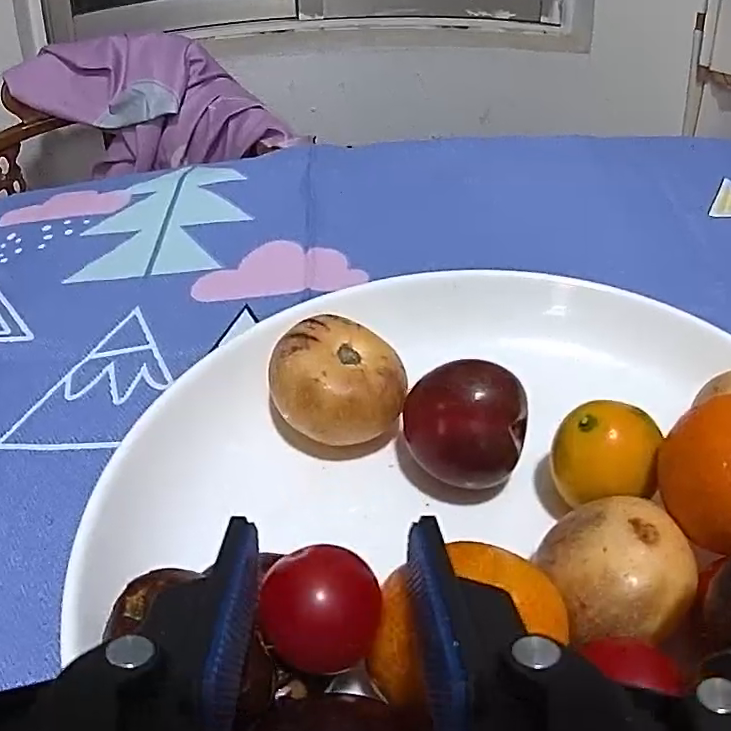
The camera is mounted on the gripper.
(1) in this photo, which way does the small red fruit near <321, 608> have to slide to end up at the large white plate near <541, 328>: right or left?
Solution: right
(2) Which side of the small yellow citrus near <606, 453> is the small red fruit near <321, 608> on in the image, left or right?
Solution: left
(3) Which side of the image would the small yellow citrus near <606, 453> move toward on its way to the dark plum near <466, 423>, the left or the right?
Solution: left
